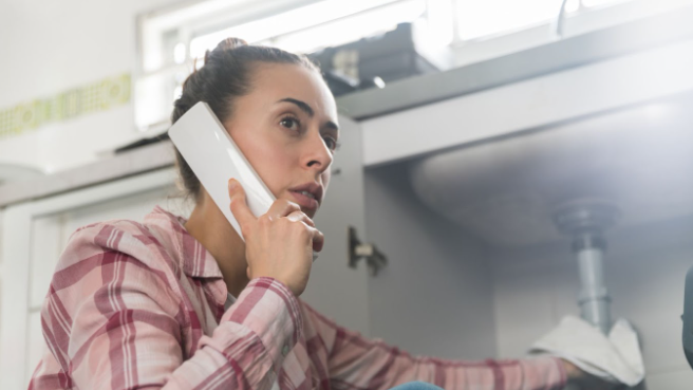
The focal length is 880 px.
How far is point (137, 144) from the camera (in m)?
1.403
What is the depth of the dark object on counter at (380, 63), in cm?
169.8
